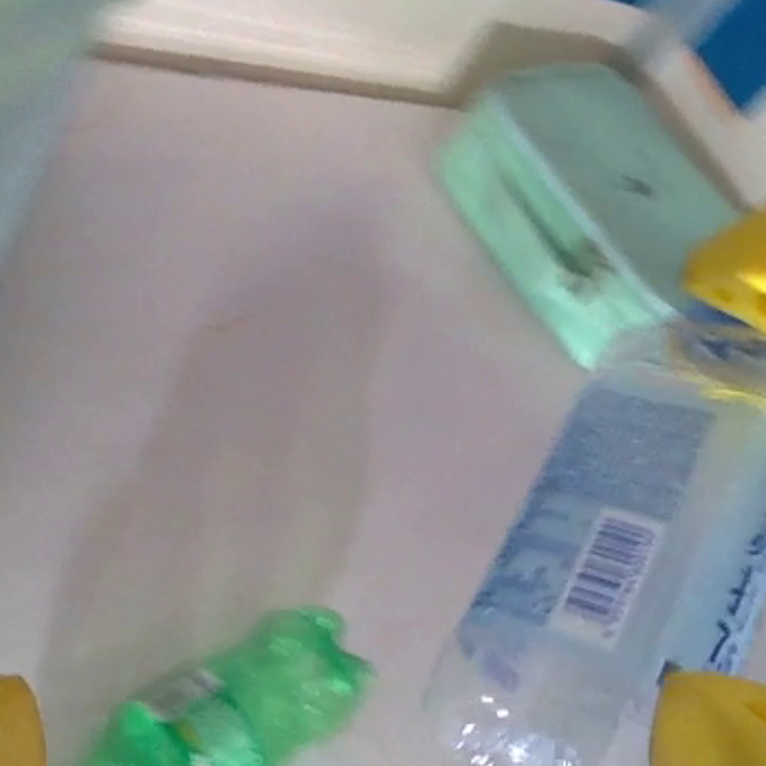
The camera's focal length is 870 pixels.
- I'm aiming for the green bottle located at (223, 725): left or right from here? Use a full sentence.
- To grasp the green bottle located at (223, 725), the jaws have to slide left.
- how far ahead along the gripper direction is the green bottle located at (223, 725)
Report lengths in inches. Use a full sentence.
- Looking down the gripper's axis, the fingertips are behind the green bottle located at (223, 725) by 7.4 in.
